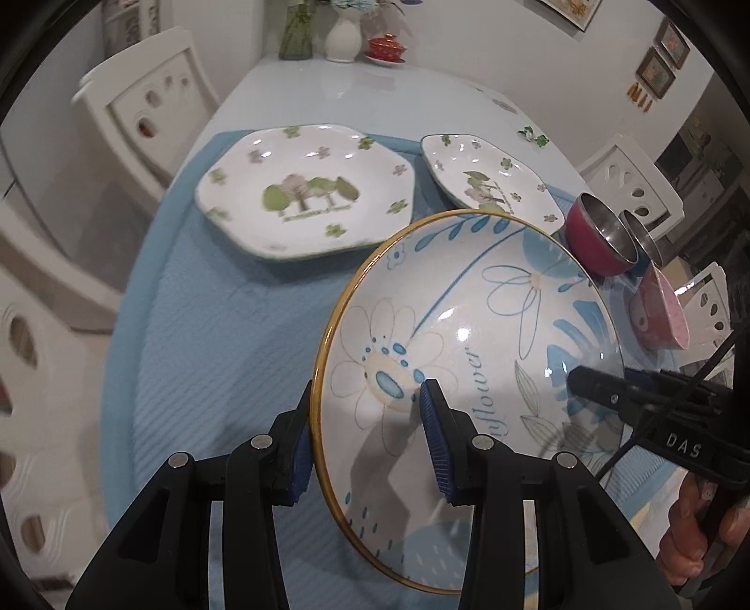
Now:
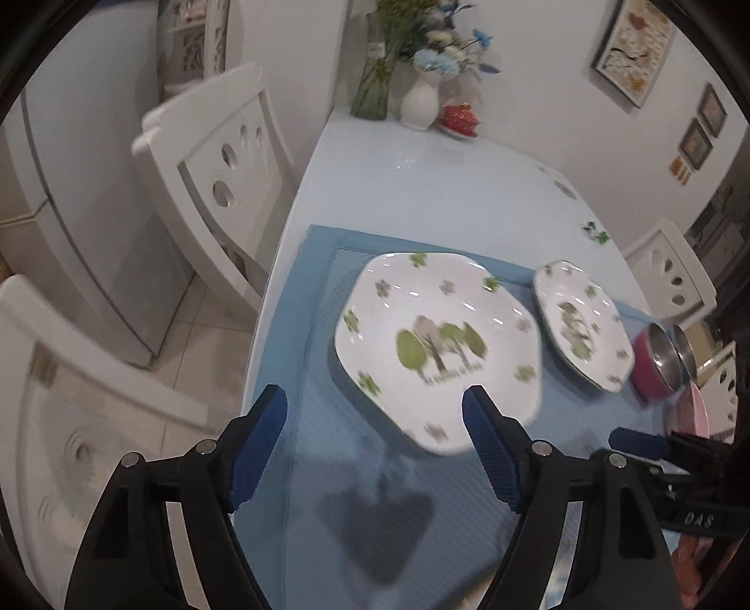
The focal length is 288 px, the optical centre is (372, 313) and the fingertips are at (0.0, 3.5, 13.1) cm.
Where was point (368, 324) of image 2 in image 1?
[235, 181]
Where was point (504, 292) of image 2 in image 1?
[379, 146]
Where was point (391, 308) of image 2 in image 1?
[262, 171]
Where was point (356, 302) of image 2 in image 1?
[225, 164]
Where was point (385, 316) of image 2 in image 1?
[255, 177]
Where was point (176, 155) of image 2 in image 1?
[105, 99]
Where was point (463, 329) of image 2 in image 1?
[335, 181]
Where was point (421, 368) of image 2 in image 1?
[283, 209]
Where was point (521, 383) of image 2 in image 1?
[392, 213]
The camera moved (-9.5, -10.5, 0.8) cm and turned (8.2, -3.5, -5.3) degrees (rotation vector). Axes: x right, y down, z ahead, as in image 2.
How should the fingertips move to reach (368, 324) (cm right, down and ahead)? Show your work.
Match in image 1: (235, 181)
Lens distortion: too large to triangulate
Estimated depth ≈ 23.2 cm
Right of the camera = (x − centre x) × depth / focal length = (368 − 372) × 23.2 / 288 = -0.3 cm
Down from the camera = (y − centre y) × depth / focal length = (324 − 313) × 23.2 / 288 = 0.9 cm
Offset = (right, down, depth) − fingertips = (-0.3, 0.9, 23.2) − (0.0, 3.5, 13.1) = (-0.3, -2.6, 10.1) cm
If I closed now, would that point be between the fingertips? no
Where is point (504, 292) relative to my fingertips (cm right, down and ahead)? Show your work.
Match in image 1: (379, 146)
Lens distortion: too large to triangulate
Estimated depth ≈ 26.6 cm
Right of the camera ≈ 13.2 cm
Down from the camera ≈ -2.1 cm
Offset = (right, down, depth) − fingertips = (13.2, -2.1, 26.6) − (0.0, 3.5, 13.1) = (13.2, -5.6, 13.5) cm
If I closed now, would that point be between the fingertips? no
